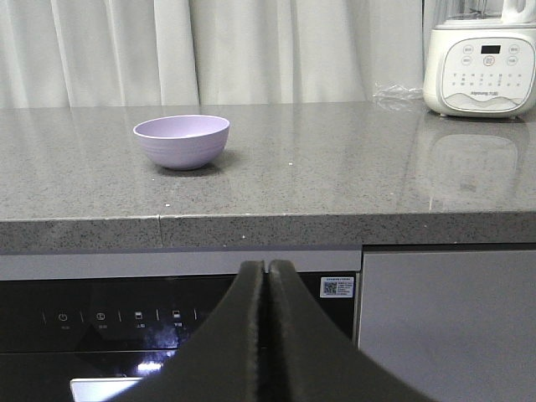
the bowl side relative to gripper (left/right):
left
